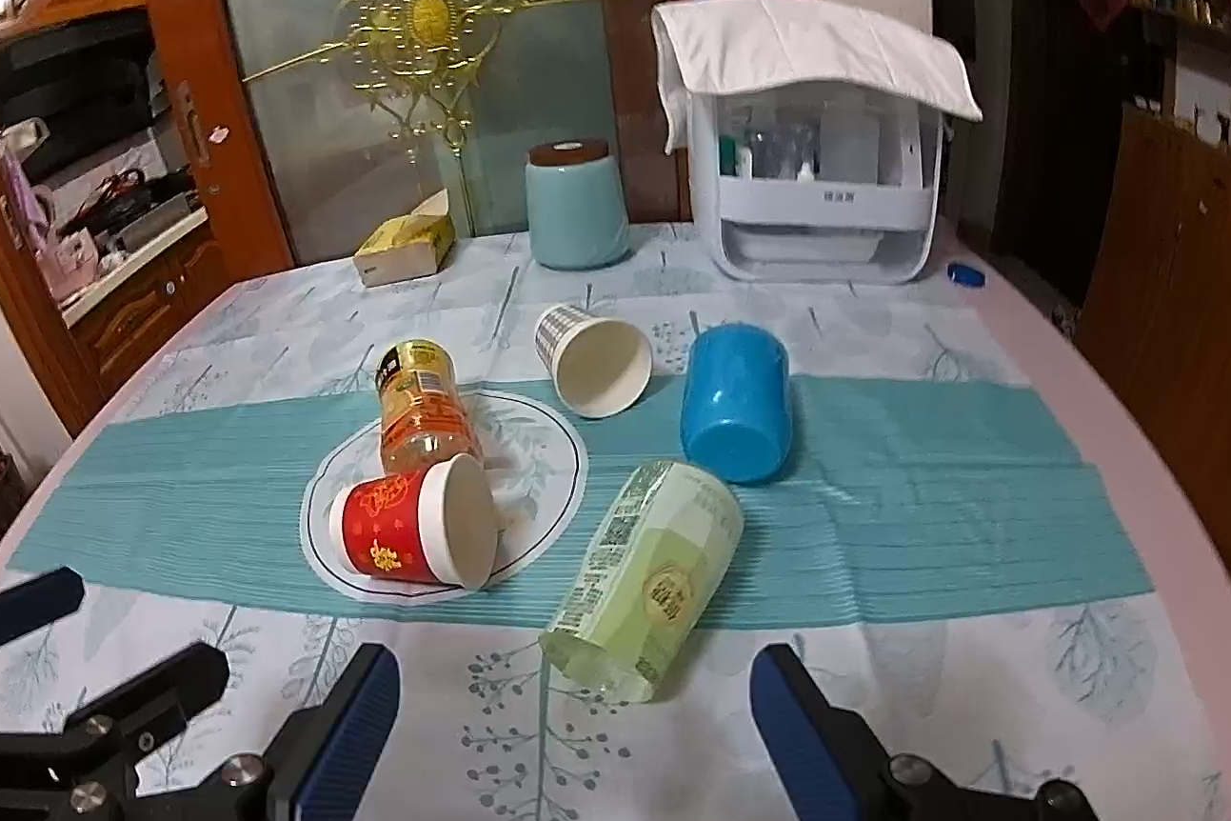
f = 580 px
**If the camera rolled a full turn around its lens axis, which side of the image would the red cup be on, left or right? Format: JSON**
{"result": "left"}

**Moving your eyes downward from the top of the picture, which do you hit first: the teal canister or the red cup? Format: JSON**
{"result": "the teal canister"}

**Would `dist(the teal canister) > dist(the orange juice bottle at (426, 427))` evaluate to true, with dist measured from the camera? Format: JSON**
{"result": "yes"}

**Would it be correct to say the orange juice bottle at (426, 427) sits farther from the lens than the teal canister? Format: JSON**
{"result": "no"}

